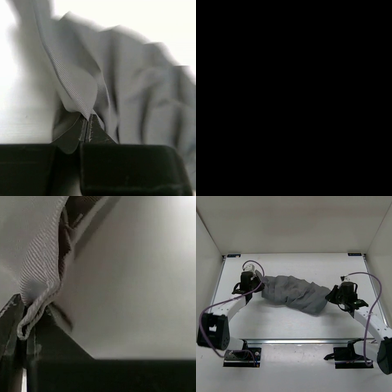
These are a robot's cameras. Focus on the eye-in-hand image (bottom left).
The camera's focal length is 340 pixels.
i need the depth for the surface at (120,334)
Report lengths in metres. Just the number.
0.249
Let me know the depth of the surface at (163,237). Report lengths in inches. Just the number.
9.0
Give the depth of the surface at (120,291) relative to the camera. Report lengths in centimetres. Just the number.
24.4
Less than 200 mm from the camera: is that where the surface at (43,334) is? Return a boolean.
True
